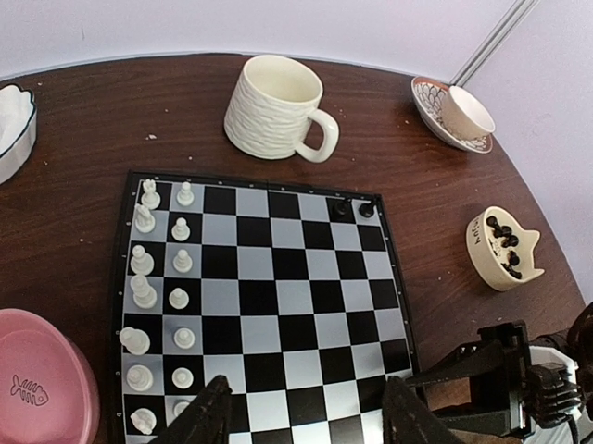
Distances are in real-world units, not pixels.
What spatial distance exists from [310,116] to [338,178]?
0.308 feet

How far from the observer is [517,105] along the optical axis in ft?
2.06

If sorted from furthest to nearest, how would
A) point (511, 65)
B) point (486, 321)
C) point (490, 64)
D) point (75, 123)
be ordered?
point (490, 64)
point (511, 65)
point (486, 321)
point (75, 123)

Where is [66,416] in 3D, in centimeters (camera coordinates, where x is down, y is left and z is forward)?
(14.0, 18.0, 15.9)

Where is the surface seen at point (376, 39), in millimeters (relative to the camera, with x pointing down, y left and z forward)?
(-392, -146, 543)

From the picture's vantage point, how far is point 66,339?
0.17 m

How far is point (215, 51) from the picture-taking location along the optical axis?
45.1cm

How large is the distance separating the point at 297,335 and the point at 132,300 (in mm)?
139

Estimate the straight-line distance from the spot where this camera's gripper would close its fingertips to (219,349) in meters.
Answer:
0.15

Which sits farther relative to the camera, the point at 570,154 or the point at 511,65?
the point at 511,65

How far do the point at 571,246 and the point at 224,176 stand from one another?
765mm

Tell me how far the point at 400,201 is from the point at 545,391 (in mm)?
307

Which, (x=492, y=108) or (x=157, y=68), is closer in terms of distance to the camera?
(x=157, y=68)

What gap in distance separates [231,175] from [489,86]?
75.9 cm

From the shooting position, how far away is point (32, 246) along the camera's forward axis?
21.3 cm

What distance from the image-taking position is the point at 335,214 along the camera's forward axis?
328 millimetres

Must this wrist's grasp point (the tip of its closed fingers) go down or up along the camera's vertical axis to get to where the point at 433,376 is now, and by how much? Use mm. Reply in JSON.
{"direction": "down", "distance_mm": 59}

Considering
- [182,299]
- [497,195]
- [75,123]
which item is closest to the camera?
[182,299]

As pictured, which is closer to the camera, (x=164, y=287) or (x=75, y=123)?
(x=164, y=287)

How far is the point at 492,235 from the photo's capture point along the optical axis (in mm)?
433

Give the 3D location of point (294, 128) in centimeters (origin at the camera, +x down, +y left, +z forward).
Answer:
(-10.9, 1.1, 31.8)

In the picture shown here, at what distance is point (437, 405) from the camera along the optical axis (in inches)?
10.98

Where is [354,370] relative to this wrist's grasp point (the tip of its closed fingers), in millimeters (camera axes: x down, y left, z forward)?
(70, -43, 161)

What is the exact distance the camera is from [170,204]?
0.878 feet

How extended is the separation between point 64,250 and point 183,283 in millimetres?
123

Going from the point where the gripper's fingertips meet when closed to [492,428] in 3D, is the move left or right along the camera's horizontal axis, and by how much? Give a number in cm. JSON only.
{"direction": "right", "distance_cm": 14.2}

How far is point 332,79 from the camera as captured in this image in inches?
19.42
